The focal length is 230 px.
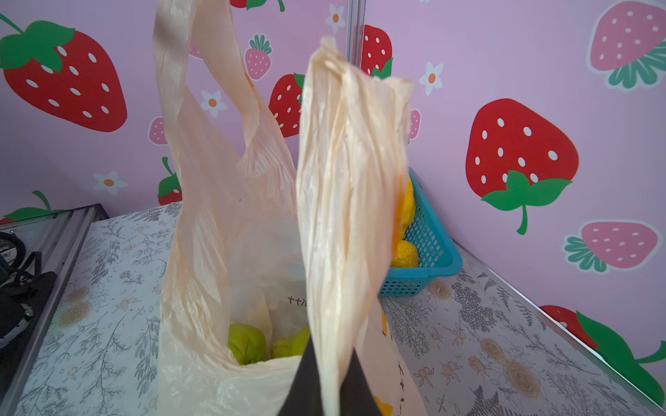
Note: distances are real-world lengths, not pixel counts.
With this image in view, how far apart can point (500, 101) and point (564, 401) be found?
1.377ft

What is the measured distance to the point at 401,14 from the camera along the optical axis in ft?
1.77

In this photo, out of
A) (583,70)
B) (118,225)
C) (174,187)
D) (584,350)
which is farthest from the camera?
(174,187)

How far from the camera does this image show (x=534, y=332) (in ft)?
1.21

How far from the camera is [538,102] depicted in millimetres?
362

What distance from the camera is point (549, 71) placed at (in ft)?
1.12

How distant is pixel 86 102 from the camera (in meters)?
0.49

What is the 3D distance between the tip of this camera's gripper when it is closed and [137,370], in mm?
379

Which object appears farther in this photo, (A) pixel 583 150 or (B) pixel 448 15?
(B) pixel 448 15

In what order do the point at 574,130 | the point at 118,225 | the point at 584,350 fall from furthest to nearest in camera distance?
the point at 118,225 → the point at 584,350 → the point at 574,130

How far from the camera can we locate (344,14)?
643mm

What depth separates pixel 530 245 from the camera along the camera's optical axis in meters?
0.41

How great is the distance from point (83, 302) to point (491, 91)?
2.570 ft

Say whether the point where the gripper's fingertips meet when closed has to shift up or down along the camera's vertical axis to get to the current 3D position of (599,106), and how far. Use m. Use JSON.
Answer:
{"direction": "up", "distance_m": 0.169}

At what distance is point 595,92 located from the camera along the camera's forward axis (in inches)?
12.15

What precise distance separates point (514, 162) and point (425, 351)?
0.33 m

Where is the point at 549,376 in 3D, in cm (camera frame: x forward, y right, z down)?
(32.2, 30.6, 22.6)

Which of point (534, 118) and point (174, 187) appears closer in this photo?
point (534, 118)

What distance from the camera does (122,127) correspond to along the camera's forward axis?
21.21 inches

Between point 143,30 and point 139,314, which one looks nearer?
point 139,314

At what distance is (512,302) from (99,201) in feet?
3.07

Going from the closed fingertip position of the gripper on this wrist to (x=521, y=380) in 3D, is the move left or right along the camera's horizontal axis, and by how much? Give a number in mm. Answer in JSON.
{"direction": "right", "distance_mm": 264}

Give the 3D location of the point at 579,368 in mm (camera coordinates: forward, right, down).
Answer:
(331, 356, 221)

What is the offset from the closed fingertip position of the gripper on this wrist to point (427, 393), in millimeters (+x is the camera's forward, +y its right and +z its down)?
(209, 129, 184)

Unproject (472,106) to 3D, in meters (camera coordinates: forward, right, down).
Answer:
(0.451, 0.278, -0.174)

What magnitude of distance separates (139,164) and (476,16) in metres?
0.79

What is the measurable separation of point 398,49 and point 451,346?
0.60m
